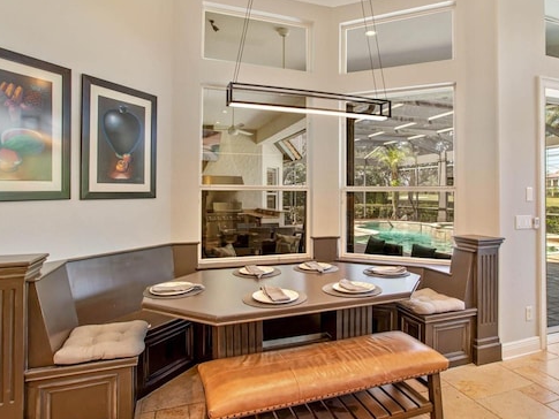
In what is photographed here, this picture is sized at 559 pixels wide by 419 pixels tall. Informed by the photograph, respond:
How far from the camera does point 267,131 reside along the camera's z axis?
3743 mm

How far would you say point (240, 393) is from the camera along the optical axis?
1738mm

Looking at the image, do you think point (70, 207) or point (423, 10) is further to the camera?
point (423, 10)

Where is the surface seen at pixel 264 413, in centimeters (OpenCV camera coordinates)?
(-8, 122, 214)

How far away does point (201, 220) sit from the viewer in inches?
138

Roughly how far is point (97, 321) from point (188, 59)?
2.42 m

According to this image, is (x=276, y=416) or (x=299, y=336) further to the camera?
(x=299, y=336)

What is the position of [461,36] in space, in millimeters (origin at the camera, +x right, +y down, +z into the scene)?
(1764, -1679, 3182)

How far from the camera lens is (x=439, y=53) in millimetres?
3336

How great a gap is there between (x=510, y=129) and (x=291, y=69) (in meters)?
2.20

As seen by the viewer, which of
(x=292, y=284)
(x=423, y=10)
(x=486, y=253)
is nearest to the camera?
(x=292, y=284)

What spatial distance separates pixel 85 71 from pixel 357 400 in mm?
2972

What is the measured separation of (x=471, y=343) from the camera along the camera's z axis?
2.89 metres

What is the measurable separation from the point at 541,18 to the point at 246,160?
10.2ft

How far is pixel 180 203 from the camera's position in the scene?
134 inches

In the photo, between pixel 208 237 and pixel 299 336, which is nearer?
pixel 299 336

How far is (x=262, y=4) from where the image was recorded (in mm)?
3514

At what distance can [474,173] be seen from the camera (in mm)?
3116

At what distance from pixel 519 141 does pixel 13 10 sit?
3.95m

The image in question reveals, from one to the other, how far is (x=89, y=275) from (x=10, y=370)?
2.56ft

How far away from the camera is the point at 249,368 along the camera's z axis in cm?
192

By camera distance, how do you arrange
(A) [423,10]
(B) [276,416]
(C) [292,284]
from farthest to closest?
(A) [423,10] → (C) [292,284] → (B) [276,416]

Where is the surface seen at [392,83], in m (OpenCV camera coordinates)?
(1.17, -1.30, 3.46)
